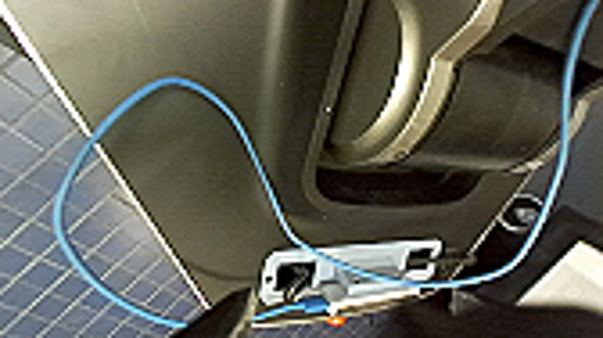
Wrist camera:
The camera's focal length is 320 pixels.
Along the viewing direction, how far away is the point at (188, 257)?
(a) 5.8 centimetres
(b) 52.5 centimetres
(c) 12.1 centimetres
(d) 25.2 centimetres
d
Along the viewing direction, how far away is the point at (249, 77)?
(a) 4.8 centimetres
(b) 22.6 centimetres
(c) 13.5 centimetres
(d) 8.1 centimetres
b
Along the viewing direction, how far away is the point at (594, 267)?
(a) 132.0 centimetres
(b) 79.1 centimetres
b
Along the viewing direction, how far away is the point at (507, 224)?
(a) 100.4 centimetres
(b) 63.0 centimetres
a
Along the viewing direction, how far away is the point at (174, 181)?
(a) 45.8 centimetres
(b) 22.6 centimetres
b
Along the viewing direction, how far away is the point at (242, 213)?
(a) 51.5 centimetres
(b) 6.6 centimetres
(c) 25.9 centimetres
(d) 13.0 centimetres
c
